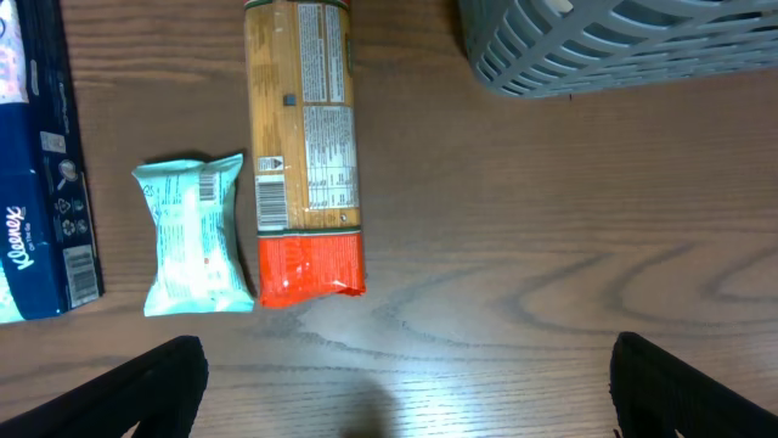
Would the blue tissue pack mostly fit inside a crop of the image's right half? no
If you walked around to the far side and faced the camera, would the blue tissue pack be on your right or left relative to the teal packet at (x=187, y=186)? right
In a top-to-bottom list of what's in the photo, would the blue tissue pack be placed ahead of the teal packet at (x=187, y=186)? no
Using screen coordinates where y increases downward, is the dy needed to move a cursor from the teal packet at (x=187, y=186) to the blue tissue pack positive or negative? positive
